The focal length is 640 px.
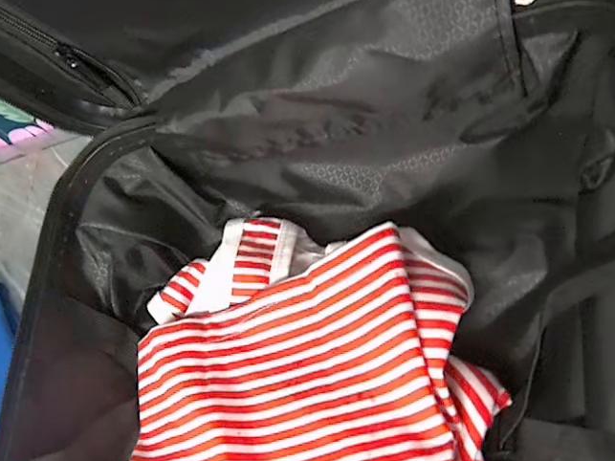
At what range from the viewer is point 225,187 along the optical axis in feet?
1.475

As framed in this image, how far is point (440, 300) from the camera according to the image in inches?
12.89

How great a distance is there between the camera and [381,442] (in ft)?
1.011

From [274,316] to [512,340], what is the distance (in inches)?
5.09

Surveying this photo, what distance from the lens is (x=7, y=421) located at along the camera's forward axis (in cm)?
37.3

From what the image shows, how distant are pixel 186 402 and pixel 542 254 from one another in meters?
0.212

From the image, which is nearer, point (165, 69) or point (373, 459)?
point (373, 459)

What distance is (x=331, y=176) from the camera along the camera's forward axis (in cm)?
41.4

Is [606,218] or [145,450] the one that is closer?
[606,218]

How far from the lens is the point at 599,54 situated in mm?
296

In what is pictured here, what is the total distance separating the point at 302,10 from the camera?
346 millimetres

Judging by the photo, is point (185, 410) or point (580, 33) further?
point (185, 410)

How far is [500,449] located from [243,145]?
0.224 m

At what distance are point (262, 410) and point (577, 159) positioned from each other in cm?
20.1

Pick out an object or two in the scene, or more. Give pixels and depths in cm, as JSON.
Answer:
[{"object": "red-and-white striped shirt", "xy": [292, 423], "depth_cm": 33.6}]

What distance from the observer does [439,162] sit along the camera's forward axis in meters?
0.379

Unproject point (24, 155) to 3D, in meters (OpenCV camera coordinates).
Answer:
(-0.321, -0.076, 0.739)

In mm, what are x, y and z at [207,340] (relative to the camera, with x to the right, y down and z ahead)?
(-60, 64, 385)
